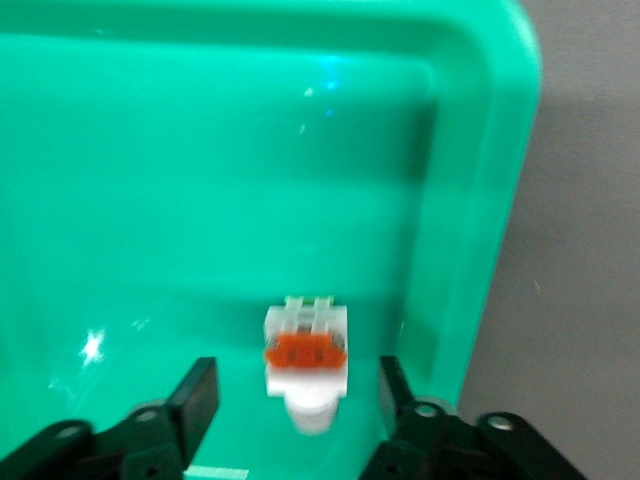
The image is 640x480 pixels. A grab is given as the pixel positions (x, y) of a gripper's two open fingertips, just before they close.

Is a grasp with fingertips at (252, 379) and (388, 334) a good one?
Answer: Yes

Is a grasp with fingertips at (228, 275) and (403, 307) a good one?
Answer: No

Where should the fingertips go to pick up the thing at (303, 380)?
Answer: [[253, 356], [369, 358]]

